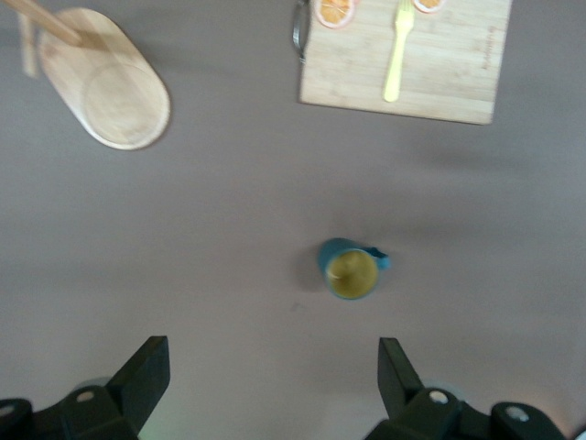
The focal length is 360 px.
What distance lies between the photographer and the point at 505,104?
0.62 metres

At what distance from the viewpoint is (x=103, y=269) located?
0.59 meters

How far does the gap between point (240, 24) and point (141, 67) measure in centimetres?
16.7

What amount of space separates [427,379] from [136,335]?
0.55m

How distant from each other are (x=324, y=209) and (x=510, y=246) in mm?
363

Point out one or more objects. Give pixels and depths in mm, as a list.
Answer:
- cup (351,270): 586 mm

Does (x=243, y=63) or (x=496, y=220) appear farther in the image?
(x=496, y=220)

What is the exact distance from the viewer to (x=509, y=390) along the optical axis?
712 mm

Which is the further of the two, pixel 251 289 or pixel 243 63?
pixel 251 289

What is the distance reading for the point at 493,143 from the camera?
628 millimetres

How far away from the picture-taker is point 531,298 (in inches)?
26.94

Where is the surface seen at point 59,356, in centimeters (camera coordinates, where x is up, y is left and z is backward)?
(-22.8, 40.7, -60.7)

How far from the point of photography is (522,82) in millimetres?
615

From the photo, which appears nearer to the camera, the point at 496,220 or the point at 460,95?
the point at 460,95

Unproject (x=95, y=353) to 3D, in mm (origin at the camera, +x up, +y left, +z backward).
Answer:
(-225, 349, -613)

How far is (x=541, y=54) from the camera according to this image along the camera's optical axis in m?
0.61

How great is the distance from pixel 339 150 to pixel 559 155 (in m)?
0.41

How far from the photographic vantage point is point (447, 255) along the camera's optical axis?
652mm
